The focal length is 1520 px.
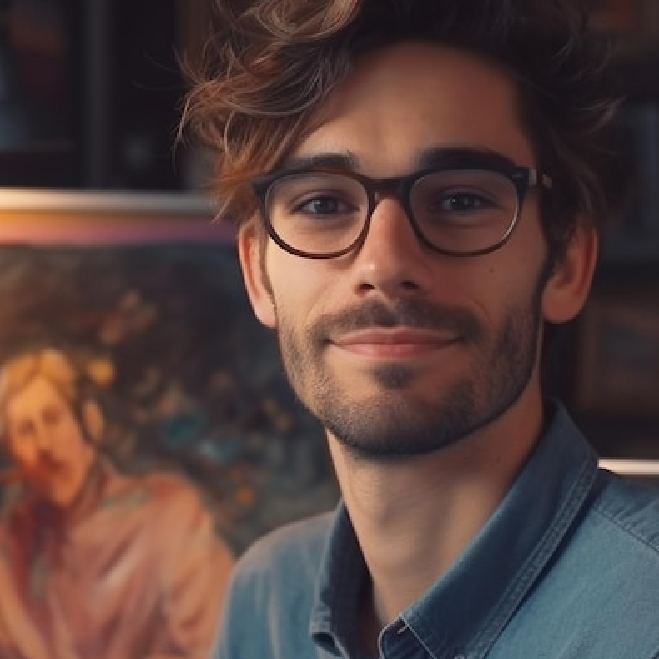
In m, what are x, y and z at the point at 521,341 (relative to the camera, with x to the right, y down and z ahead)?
(0.18, 0.01, 1.41)

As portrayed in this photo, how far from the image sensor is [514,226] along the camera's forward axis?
140 cm

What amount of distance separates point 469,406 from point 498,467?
9cm

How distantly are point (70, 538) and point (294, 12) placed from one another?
90 centimetres

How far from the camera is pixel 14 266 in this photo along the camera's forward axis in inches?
81.8

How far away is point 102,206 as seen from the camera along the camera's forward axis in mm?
2135

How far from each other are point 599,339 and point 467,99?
3178mm

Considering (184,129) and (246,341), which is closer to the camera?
(184,129)

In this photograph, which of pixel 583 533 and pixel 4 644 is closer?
pixel 583 533

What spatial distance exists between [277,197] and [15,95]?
98cm

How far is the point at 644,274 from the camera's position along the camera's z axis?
4.50 meters

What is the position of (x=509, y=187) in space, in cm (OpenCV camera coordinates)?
(17, -13, 141)

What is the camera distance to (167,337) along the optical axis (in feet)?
7.05

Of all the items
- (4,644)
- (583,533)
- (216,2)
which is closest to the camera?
(583,533)

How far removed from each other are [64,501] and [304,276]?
0.79 m

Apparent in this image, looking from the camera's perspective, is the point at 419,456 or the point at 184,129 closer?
the point at 419,456

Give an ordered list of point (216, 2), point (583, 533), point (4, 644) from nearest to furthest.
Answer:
point (583, 533), point (216, 2), point (4, 644)

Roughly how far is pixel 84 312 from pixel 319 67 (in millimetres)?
788

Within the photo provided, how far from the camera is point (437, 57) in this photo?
1.43 metres

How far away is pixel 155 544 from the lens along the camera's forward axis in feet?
6.99

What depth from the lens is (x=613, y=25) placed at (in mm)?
4471

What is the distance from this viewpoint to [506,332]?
4.59 ft

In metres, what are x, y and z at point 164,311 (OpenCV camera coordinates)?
(-0.23, -0.03, 2.15)
